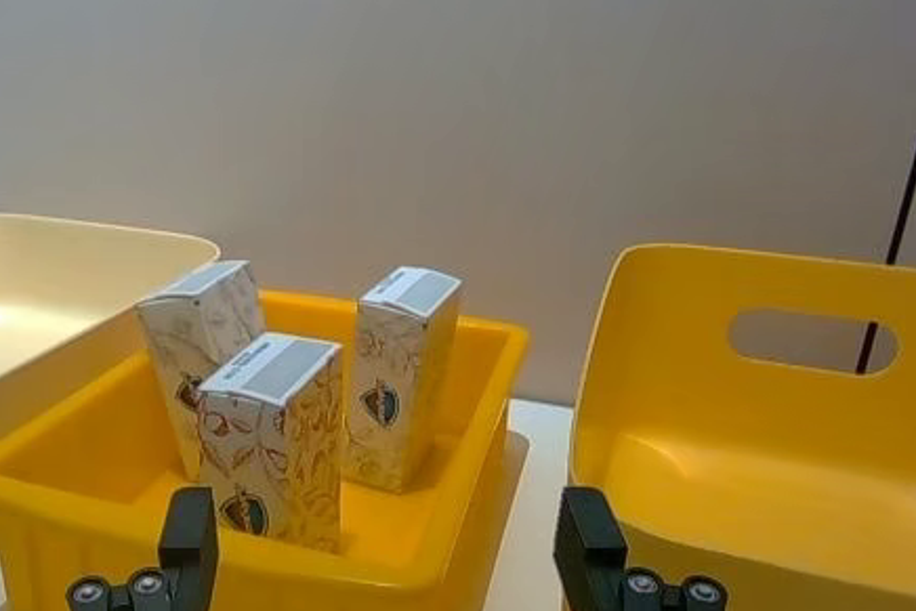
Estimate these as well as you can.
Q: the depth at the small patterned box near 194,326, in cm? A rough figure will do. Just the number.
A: 38
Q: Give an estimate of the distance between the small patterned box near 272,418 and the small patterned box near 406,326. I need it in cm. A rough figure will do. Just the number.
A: 11
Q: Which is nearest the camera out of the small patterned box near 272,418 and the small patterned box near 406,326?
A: small patterned box near 272,418
